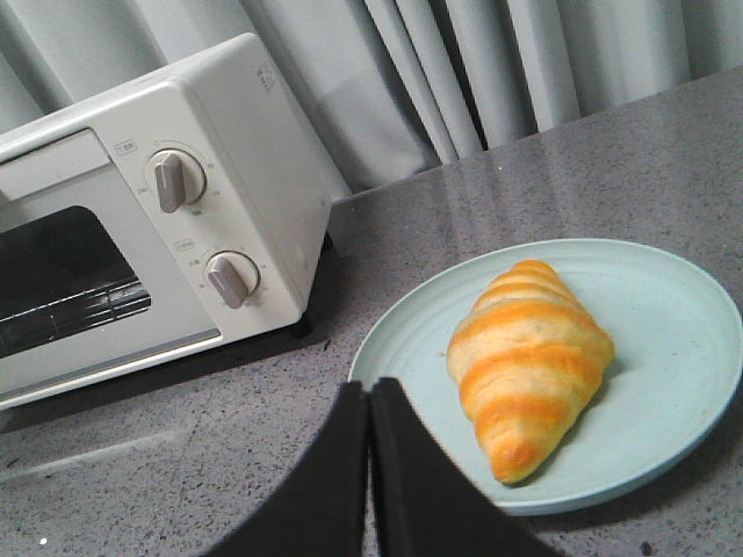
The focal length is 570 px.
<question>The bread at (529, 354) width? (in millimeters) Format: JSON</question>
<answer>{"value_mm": 77}</answer>
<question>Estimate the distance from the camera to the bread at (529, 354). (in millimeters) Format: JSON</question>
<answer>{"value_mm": 267}</answer>
